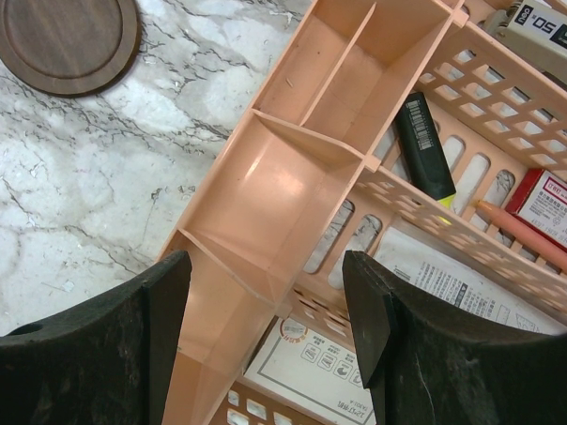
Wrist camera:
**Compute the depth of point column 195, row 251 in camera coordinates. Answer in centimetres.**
24.8

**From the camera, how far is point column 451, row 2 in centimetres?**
18.0

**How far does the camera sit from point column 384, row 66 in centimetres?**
24.4

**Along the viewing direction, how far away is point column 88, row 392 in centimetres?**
6.9

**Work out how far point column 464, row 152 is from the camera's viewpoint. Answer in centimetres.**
26.5

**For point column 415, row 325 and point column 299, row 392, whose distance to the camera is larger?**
point column 299, row 392

